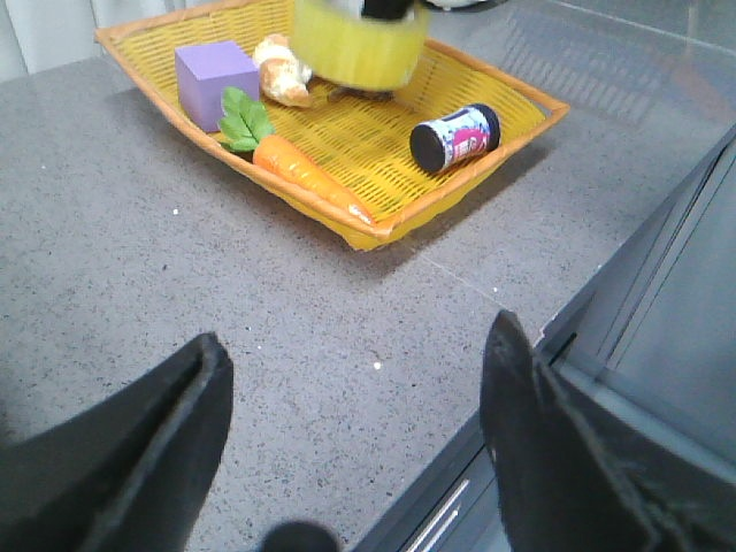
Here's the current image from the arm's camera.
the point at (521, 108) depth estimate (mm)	563
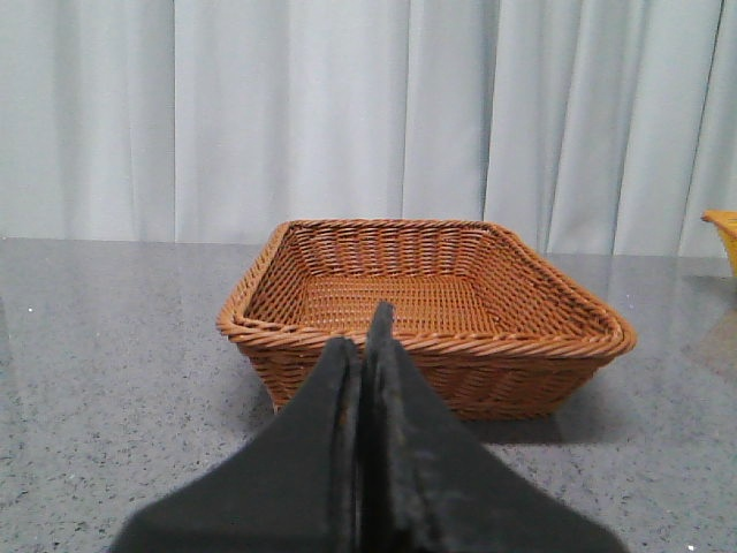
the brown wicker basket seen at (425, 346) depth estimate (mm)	299
